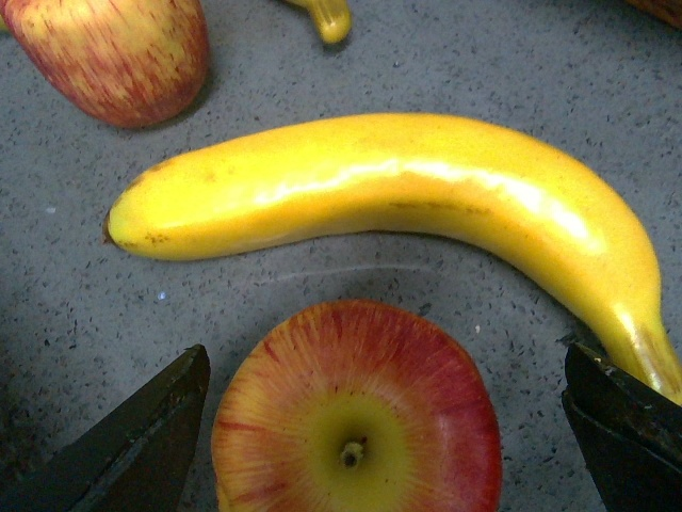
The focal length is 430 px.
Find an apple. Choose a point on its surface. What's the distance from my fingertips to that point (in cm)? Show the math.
Where the fingertips would meet: at (378, 352), depth ≈ 10.2 cm
Apple: at (356, 410), depth ≈ 8.4 cm
Ahead = object depth − fingertip depth = 8.4 − 10.2 = -1.8 cm
Right of the fingertips ≈ -0.6 cm
Down from the fingertips ≈ 0.8 cm
Distance = √(ahead² + right² + down²) = √((-1.8)² + (-0.6)² + 0.8²) = 2.1 cm
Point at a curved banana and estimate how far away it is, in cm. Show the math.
Position in the image: (480, 184)
Edge pixels: (185, 153), (659, 284)
Apparent size = √((659 − 185)² + (284 − 153)²) = 492 px
True size ≈ 15.7 cm
Distance = focal length × true size ÷ apparent size = 430 × 15.7 ÷ 492 = 13.7 cm
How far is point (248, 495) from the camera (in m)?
0.08
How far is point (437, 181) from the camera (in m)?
0.13
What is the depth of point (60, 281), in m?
0.17
